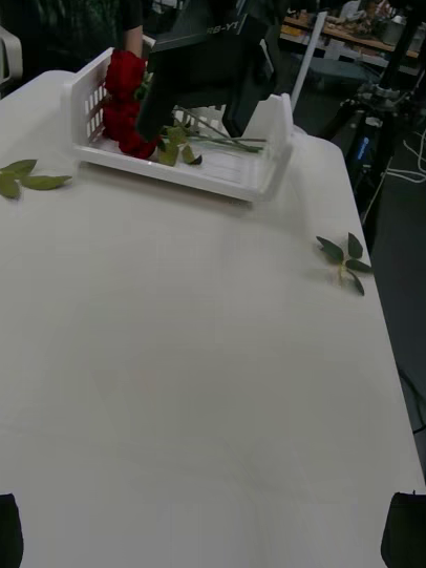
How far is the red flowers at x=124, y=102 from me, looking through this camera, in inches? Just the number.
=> 29.3
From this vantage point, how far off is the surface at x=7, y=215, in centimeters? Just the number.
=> 56.4
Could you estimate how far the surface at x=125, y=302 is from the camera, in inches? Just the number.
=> 19.3
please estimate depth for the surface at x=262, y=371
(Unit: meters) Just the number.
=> 0.461
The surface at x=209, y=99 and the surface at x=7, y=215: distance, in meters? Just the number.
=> 0.345
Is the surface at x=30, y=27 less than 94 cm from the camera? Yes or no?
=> no
